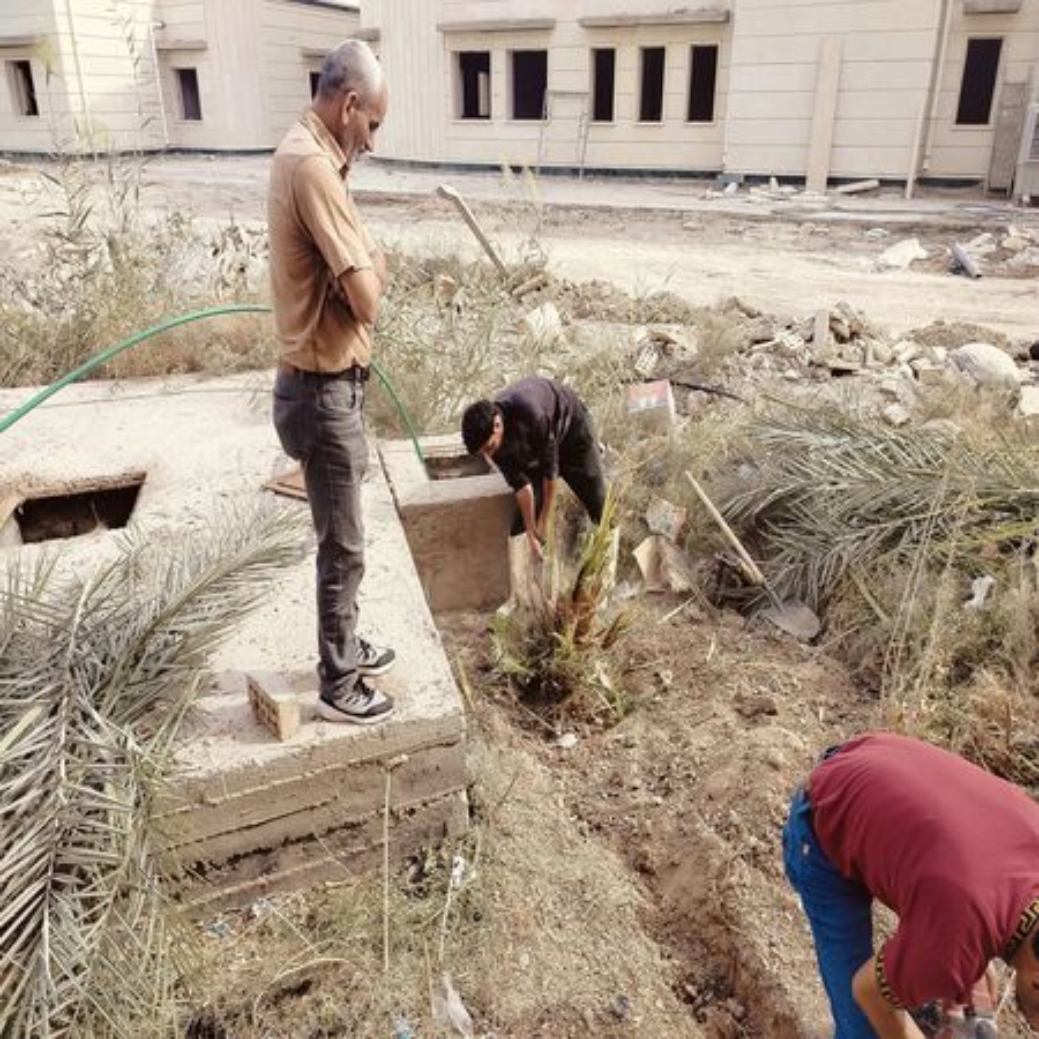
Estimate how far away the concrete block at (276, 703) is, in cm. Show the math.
Edges: (261, 673), (286, 740)
True span ≈ 18.9 cm
Apparent span = √((286 − 261)² + (740 − 673)²) = 72 px
Focal length ≈ 910 px
Distance from the camera = focal length × true span / apparent span = 910 × 18.9 / 72 = 238.9 cm
